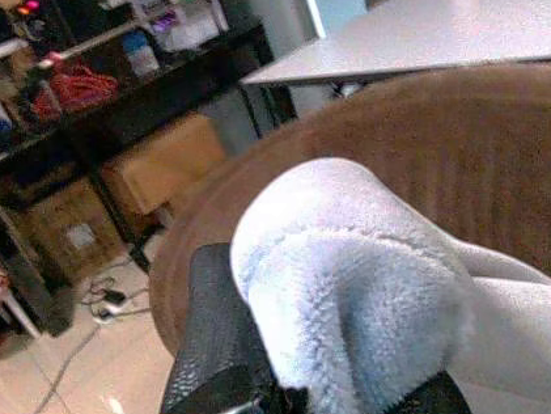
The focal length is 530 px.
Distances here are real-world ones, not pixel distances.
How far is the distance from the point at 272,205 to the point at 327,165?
1.6 cm

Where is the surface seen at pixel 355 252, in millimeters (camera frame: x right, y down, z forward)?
(9, 5, 62)

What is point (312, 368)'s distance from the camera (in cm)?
5.9

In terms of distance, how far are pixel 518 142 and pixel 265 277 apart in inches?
22.62

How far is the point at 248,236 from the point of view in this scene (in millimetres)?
71

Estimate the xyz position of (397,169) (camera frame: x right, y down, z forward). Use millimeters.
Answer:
(155, -47, 693)

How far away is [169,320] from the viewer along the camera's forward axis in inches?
31.34

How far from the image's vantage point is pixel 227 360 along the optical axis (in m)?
0.066

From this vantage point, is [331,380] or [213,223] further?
[213,223]

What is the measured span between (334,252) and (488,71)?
663mm

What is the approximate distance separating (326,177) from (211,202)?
2.461 ft

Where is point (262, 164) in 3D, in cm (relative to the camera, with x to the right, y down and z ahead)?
(-2.1, -6.4, 81.9)

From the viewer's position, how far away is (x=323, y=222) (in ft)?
0.214

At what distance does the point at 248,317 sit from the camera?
7.3cm

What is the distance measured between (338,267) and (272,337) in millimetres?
11

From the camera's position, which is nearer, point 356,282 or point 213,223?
point 356,282

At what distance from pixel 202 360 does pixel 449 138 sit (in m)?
0.620

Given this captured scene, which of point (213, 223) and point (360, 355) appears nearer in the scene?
point (360, 355)

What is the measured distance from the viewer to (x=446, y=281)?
0.063m

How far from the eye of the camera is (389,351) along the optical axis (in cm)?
6.1

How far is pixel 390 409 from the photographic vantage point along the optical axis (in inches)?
2.47
